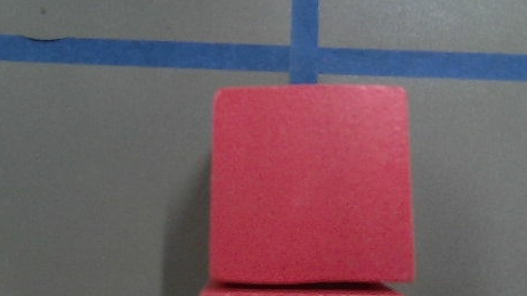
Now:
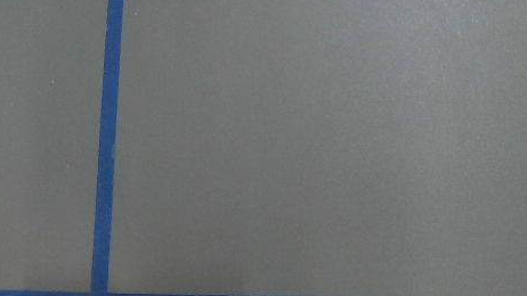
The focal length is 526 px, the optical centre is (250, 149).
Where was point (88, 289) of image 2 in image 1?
[288, 43]
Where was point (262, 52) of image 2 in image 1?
out of view
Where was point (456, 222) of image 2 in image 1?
out of view
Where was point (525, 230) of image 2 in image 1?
out of view
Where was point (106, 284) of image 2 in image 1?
[314, 36]
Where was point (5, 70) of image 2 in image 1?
out of view
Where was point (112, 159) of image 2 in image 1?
out of view
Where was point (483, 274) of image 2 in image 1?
out of view
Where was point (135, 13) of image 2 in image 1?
out of view
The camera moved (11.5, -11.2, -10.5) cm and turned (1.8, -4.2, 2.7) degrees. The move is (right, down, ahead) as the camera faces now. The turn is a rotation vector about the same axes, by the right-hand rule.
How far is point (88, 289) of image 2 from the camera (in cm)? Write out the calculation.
Same point in image 1: (288, 43)
Lens distortion: small
Without the rotation = (288, 43) rotated by (-1.8, 4.2, -2.7) degrees = (322, 57)
Parallax in x = 322 - 88 = 234 px
Pixels from centre = 322 - 250 = 72 px
Depth = (focal length × move right - pixels from centre × move ahead) / parallax = (526 × 11.5 - 72 × (-10.5)) / 234 = (6049 - (-756)) / 234 = 6805 / 234 = 29.1 cm
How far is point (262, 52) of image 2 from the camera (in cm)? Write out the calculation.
Same point in image 1: out of view, so can't triangulate
Depth by eye ≈ 31.2 cm
